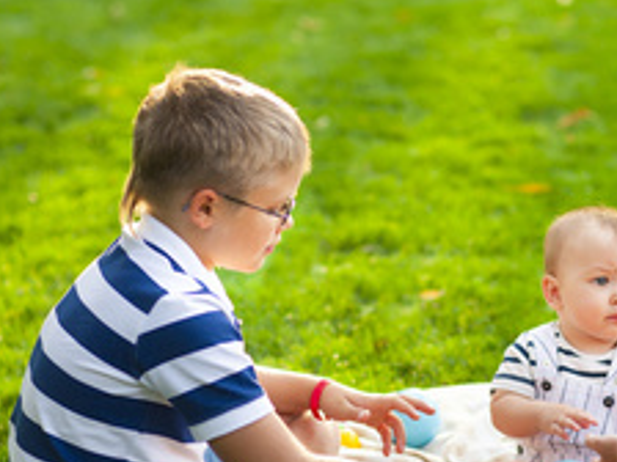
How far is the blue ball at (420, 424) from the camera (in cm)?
392.0
